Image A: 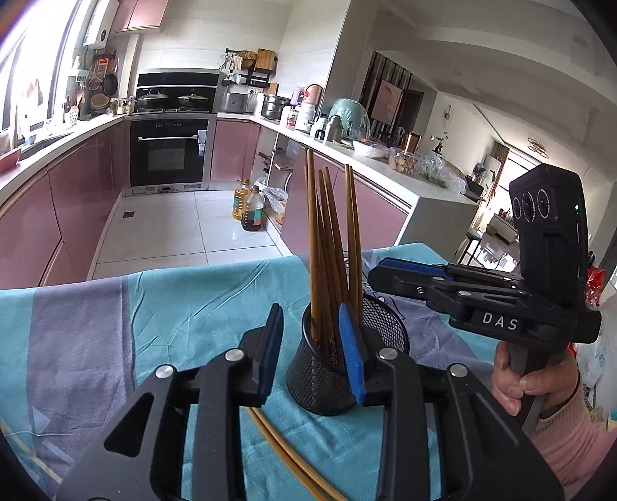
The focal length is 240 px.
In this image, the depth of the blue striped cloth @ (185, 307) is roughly 24.7 centimetres.
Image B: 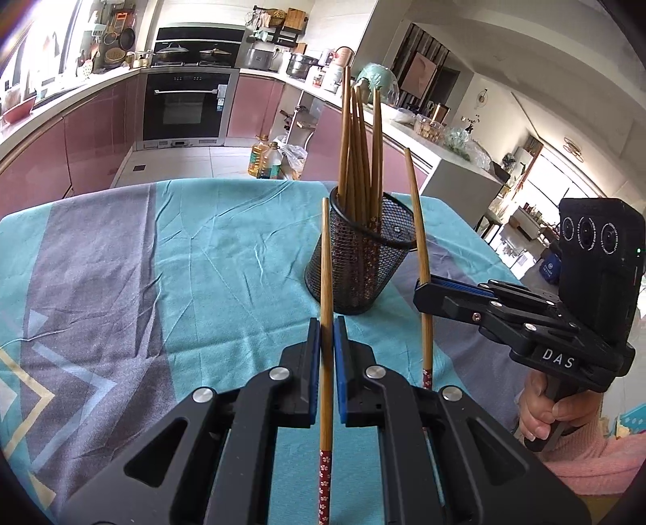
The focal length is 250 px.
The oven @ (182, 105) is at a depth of 156.8 centimetres.
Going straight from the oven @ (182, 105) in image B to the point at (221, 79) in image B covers 40.2 centimetres.
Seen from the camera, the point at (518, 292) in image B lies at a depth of 14.0 centimetres.
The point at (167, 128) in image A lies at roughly 161.5 centimetres from the camera.
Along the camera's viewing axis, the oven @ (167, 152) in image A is 174.8 centimetres out.
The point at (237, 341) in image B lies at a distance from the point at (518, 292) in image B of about 21.9 centimetres.
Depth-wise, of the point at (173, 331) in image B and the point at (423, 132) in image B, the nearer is the point at (173, 331) in image B.
